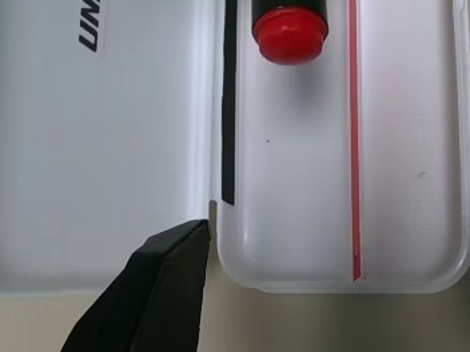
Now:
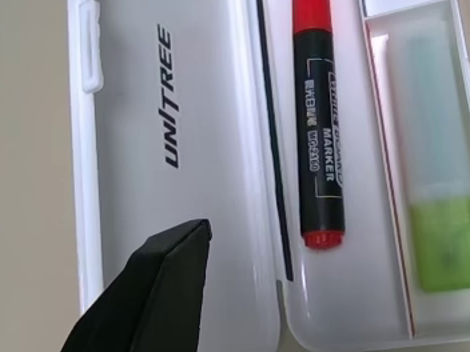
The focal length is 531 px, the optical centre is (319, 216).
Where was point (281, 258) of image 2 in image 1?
[219, 176]
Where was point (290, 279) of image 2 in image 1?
[228, 199]
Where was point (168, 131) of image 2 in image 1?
[88, 7]
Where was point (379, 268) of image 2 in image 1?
[331, 199]
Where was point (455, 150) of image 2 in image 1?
[433, 67]
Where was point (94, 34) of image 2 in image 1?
out of view
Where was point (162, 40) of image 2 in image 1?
out of view
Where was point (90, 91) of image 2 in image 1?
out of view
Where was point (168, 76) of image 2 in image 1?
out of view
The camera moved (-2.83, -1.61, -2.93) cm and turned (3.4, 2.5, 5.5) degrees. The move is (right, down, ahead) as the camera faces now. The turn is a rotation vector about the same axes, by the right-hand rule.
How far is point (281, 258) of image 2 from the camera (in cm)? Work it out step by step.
Same point in image 1: (219, 176)
Lens distortion: small
Without the rotation = (219, 176) rotated by (-3.4, -2.5, -5.5) degrees = (193, 218)
Disparity in x = 193 - 281 = -88 px
Pixels from centre = 193 - 319 = -126 px
Depth = (focal length * move right - pixels from centre * move ahead) / disparity = (531 * (-2.83) - (-126) * (-2.93)) / (-88) = (-1502.73 - 369.18) / (-88) = -1871.91 / (-88) = 21.3 cm
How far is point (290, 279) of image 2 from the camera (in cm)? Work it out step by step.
Same point in image 1: (228, 199)
Lens distortion: small
Without the rotation = (228, 199) rotated by (-3.4, -2.5, -5.5) degrees = (204, 240)
Disparity in x = 204 - 290 = -86 px
Pixels from centre = 204 - 319 = -115 px
Depth = (focal length * move right - pixels from centre * move ahead) / disparity = (531 * (-2.83) - (-115) * (-2.93)) / (-86) = (-1502.73 - 336.95) / (-86) = -1839.68 / (-86) = 21.4 cm
